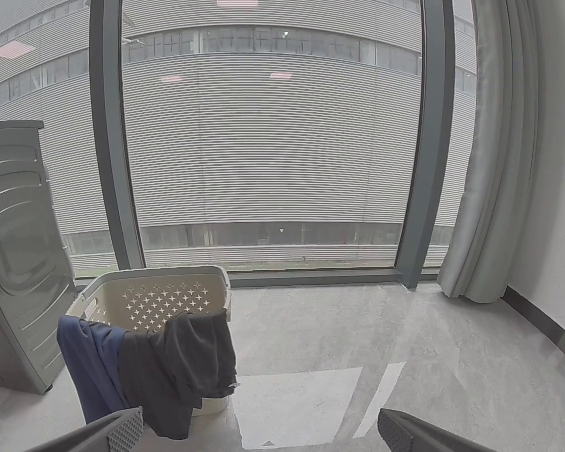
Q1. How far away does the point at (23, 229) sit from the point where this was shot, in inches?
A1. 21.4 inches.

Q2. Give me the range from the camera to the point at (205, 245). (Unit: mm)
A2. 1272 millimeters.

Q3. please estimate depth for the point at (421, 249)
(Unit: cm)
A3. 129.0 centimeters.

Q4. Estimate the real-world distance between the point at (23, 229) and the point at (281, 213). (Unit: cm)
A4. 107.3 centimeters.

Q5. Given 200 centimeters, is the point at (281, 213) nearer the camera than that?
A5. Yes.

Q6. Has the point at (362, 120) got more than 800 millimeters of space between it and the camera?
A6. Yes.

